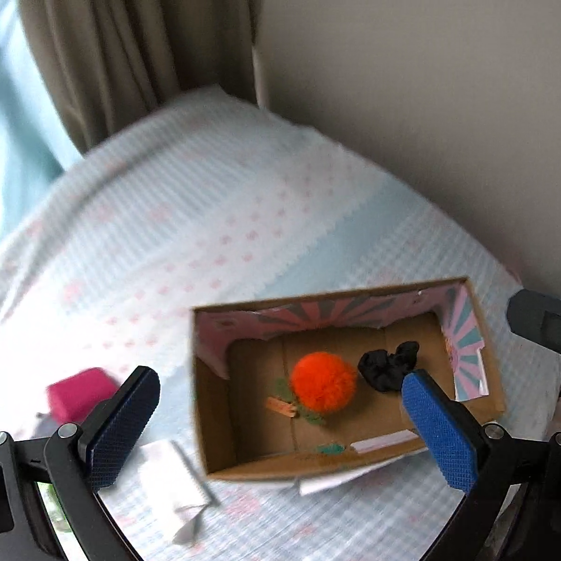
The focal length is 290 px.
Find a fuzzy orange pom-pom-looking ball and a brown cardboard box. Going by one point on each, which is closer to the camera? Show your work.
Fuzzy orange pom-pom-looking ball: pixel (322, 380), depth ≈ 29.6 cm
Brown cardboard box: pixel (246, 346), depth ≈ 36.4 cm
Depths: 29.6 < 36.4
Closer: fuzzy orange pom-pom-looking ball
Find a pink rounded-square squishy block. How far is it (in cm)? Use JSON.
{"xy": [71, 397], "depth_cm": 26.7}
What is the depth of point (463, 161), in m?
0.47
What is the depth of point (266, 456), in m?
0.30
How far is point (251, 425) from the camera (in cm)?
32.4
